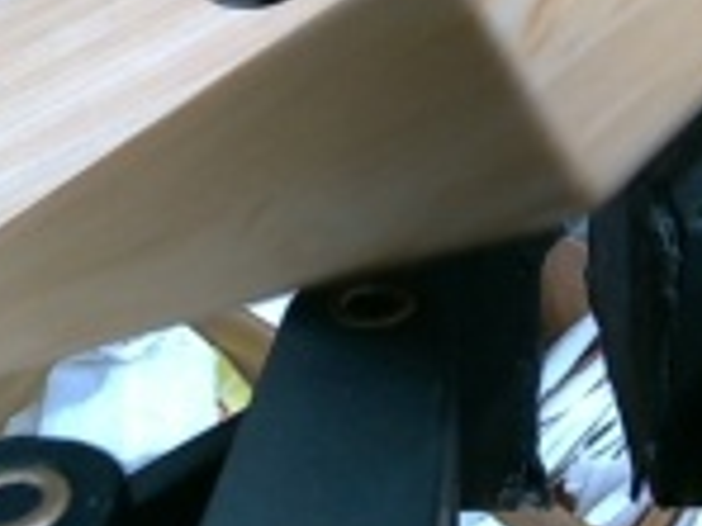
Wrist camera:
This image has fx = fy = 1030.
The actual distance between the spot at pixel x=130, y=433 and the spot at pixel x=552, y=405 is close to nine centimetres.
Measured from the camera, the farther of the spot at pixel x=130, y=433 and the spot at pixel x=334, y=348 is the spot at pixel x=130, y=433.
In this photo, of the spot at pixel x=177, y=485 and the spot at pixel x=552, y=405, the more distant one is the spot at pixel x=552, y=405.
